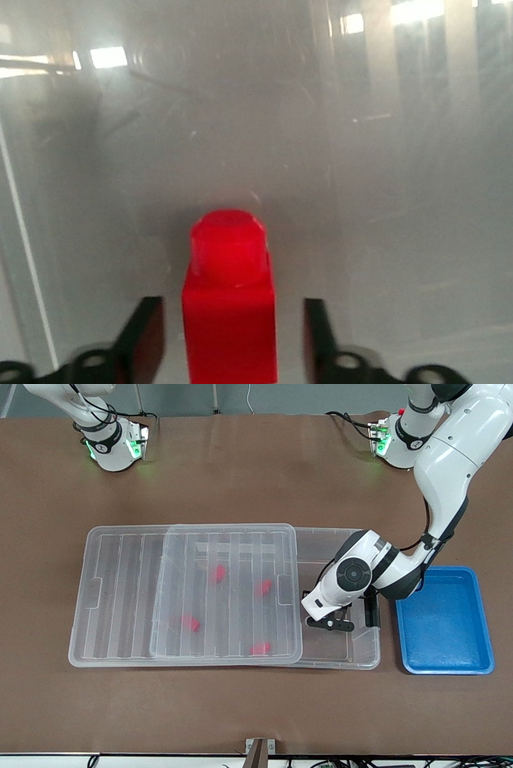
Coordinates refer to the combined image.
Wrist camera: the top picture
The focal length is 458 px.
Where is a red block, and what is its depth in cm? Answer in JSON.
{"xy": [229, 310], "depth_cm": 14.9}
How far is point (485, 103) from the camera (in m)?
0.17
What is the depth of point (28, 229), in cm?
18.0
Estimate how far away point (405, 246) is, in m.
0.18
